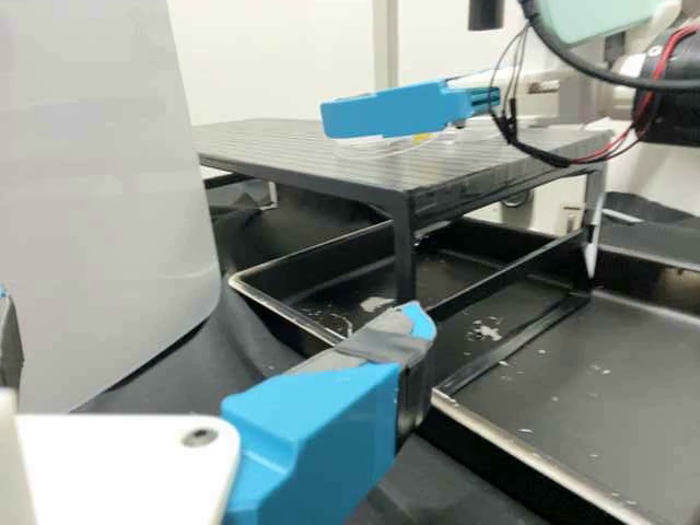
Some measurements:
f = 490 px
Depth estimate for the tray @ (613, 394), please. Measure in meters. 0.330m
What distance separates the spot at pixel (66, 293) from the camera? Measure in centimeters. 32.6cm
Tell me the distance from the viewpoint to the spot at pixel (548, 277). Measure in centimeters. 49.6cm
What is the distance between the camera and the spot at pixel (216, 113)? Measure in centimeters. 116.9cm
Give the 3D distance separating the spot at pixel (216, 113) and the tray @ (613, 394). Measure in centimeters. 106.9cm
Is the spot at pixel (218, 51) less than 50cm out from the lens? no
